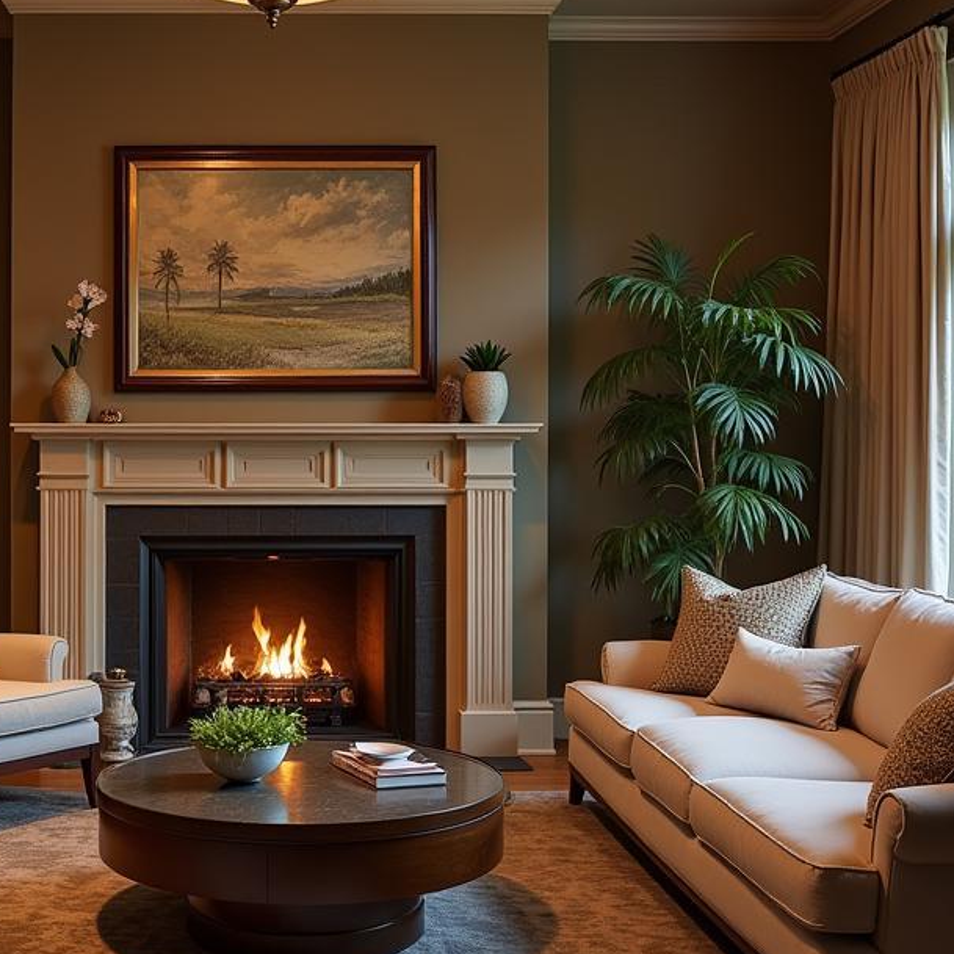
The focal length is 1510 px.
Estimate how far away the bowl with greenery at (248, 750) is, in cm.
383.6
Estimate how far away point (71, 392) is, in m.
5.855
